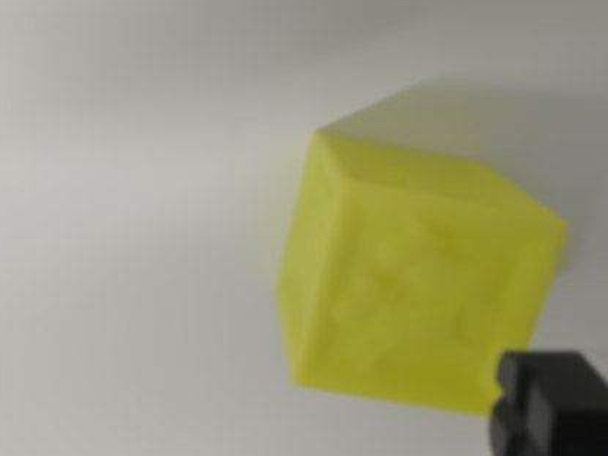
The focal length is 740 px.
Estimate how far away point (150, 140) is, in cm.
21.9
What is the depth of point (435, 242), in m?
0.17
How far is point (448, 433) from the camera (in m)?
0.25
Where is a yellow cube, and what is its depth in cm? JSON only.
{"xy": [422, 260], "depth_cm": 17.4}
